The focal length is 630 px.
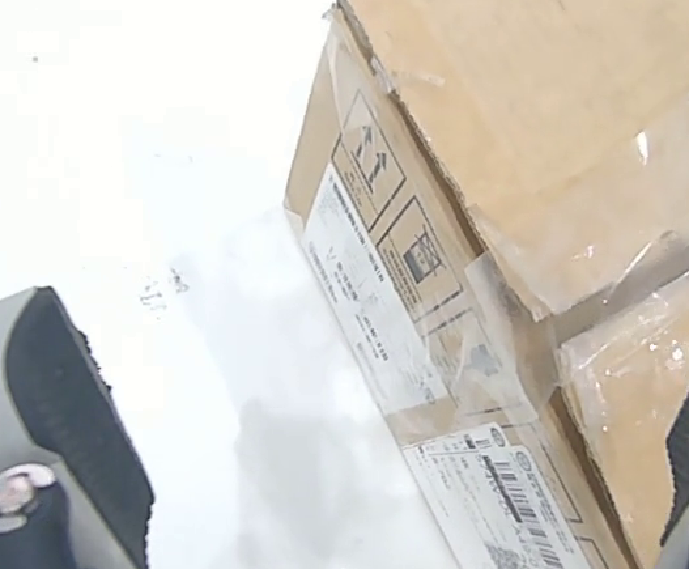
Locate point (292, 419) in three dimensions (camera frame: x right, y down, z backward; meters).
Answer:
(-0.026, 0.068, -0.317)

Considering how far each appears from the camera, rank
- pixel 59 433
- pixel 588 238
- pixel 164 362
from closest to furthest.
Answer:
pixel 59 433 → pixel 588 238 → pixel 164 362

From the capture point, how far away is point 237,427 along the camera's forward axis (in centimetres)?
31.1

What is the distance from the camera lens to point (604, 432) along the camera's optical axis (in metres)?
0.175

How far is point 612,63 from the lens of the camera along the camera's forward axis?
0.686 feet

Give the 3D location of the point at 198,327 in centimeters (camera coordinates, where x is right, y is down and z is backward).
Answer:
(-7.4, 2.2, -32.0)

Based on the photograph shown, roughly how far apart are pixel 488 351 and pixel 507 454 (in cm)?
4.3

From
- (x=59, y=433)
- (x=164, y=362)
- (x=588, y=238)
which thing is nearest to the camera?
(x=59, y=433)

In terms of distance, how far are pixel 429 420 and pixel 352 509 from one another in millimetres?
80

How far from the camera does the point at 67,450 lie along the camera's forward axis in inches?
3.59

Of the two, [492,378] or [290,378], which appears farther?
[290,378]

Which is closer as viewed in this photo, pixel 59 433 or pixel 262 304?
pixel 59 433

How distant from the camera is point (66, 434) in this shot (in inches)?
3.72

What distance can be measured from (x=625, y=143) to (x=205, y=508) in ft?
0.793

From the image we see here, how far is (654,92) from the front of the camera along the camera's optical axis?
21.0 cm

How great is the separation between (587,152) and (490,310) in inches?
2.48

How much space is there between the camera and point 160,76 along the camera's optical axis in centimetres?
35.2

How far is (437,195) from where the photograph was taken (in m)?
0.184

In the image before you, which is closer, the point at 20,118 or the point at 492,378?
the point at 492,378

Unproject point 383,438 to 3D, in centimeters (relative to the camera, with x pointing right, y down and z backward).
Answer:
(2.1, 8.1, -32.4)

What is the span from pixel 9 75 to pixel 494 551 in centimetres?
33.6

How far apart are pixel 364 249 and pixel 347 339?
8.6 cm

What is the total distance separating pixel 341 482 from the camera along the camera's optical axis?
31.4cm
